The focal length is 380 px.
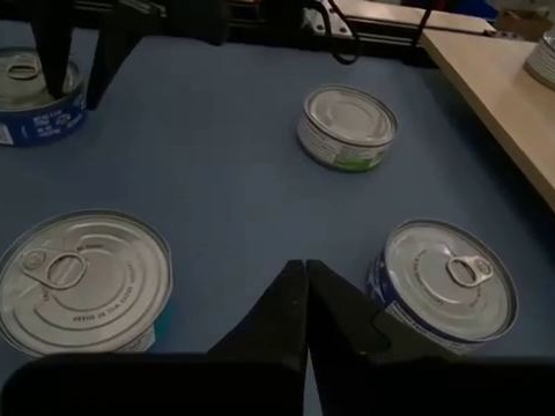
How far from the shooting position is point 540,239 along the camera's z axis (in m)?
0.32

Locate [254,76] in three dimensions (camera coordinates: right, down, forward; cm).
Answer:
(-2.4, -13.9, 39.7)

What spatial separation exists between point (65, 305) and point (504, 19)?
3177mm

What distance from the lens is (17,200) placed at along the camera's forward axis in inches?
9.52

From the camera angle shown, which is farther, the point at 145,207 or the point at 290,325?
the point at 145,207

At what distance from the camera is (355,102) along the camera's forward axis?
0.34 metres

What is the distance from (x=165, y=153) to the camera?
0.30 meters

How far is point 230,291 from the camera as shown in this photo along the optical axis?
231 millimetres

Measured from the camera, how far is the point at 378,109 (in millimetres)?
341

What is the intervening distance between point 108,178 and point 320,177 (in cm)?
16.6

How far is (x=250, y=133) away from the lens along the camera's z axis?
33.5 cm

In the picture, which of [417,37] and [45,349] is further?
[417,37]

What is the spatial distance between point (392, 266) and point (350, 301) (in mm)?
165

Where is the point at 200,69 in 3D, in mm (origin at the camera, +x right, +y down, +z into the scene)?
(-79, -142, 384)

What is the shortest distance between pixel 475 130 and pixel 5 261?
43.8cm

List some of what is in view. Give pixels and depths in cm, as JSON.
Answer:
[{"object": "pull-tab tin", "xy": [80, 283], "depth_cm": 18.4}, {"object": "green-labelled tin", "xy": [350, 125], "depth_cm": 31.8}, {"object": "blue tin", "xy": [448, 283], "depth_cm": 23.3}]

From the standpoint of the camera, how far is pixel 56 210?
24.3 cm
